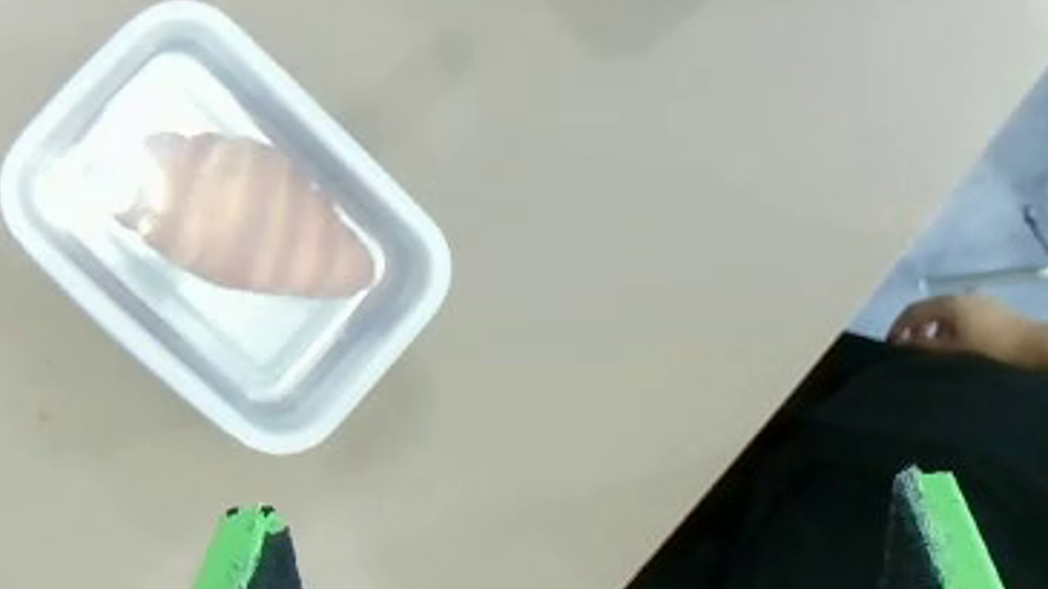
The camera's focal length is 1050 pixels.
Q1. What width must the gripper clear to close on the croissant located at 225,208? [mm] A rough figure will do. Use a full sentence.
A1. The span of the croissant located at 225,208 from edge to edge is 66mm.

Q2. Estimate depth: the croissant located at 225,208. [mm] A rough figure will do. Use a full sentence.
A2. The distance from the camera to the croissant located at 225,208 is 450mm.

